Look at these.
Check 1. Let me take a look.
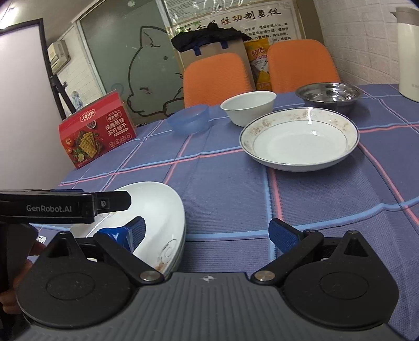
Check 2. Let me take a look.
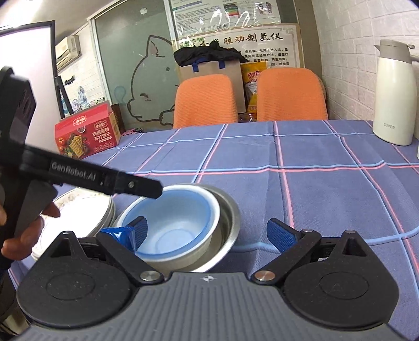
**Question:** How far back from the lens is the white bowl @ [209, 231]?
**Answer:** The scene depth at the white bowl @ [209, 231] is 5.7 inches.

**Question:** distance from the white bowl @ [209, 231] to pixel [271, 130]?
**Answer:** The segment joining the white bowl @ [209, 231] and pixel [271, 130] has a length of 15.7 inches.

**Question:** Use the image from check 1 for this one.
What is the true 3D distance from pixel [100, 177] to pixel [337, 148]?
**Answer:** distance from pixel [100, 177] to pixel [337, 148] is roughly 18.1 inches

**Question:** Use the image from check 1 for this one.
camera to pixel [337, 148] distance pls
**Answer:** Seen from the camera, pixel [337, 148] lies at a depth of 8.8 inches.

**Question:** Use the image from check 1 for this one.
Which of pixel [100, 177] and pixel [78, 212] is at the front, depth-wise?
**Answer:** Between pixel [100, 177] and pixel [78, 212], the lens is nearest to pixel [78, 212].

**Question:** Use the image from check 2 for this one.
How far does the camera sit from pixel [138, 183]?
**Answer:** The range from the camera to pixel [138, 183] is 5.9 inches.

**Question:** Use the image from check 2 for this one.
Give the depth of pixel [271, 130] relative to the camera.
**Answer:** Judging by eye, pixel [271, 130] is 18.8 inches from the camera.

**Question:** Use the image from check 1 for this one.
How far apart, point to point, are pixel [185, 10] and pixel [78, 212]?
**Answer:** A straight line from pixel [185, 10] to pixel [78, 212] would be 59.2 inches long.

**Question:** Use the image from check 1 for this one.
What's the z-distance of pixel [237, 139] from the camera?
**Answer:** In camera coordinates, pixel [237, 139] has a depth of 13.3 inches.

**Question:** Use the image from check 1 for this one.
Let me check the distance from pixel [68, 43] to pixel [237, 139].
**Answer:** Going straight from pixel [68, 43] to pixel [237, 139] covers 84.5 inches.

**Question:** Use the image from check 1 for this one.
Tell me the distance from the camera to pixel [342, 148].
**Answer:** From where the picture was taken, pixel [342, 148] is about 8.5 inches away.

